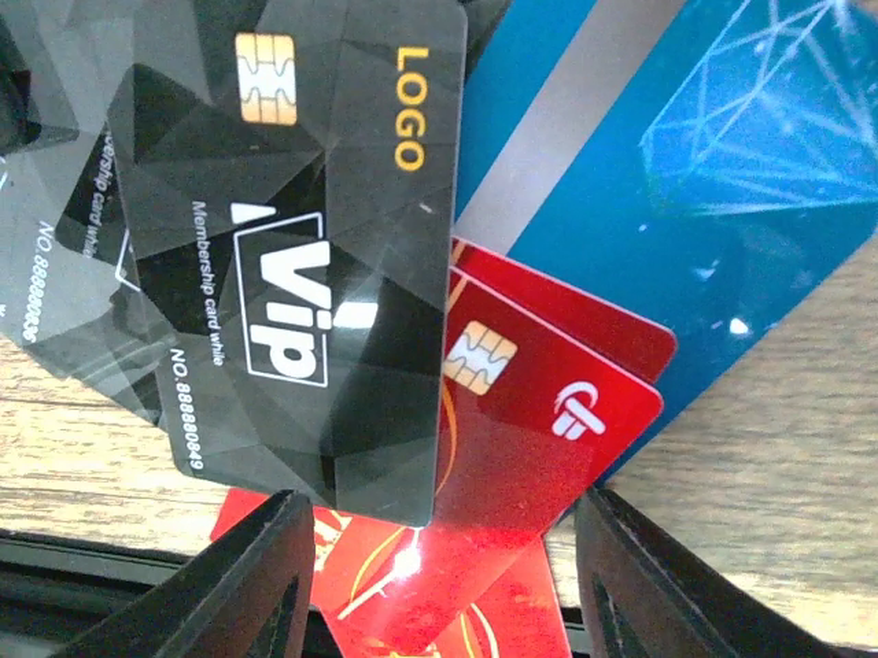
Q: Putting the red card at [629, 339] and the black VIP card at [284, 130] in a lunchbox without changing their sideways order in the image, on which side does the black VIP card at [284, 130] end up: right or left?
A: Left.
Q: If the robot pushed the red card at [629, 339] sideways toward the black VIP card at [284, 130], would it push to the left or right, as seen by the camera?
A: Left.
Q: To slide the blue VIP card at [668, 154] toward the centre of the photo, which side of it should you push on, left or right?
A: Right.
